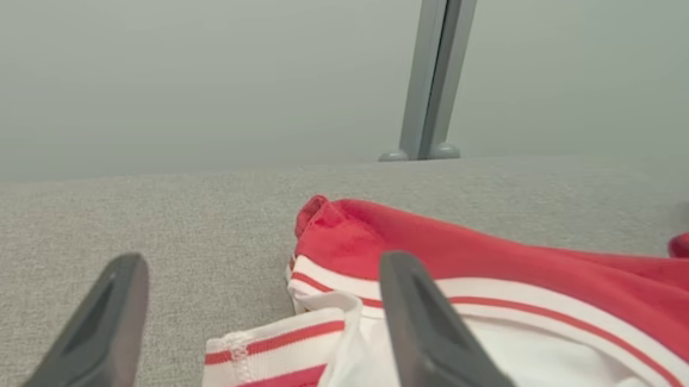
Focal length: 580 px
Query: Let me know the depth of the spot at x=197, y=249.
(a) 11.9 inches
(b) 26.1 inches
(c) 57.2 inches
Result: (a) 11.9 inches
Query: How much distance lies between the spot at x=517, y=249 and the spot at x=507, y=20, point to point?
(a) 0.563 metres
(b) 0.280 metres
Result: (a) 0.563 metres
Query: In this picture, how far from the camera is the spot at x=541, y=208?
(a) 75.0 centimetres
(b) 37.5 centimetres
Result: (b) 37.5 centimetres
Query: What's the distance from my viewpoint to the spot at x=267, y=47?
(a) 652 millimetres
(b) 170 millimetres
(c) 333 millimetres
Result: (a) 652 millimetres
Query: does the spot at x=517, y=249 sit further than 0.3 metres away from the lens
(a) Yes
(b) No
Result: (b) No
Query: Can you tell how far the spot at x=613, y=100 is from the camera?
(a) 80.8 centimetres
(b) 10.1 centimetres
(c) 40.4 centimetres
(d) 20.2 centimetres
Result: (a) 80.8 centimetres
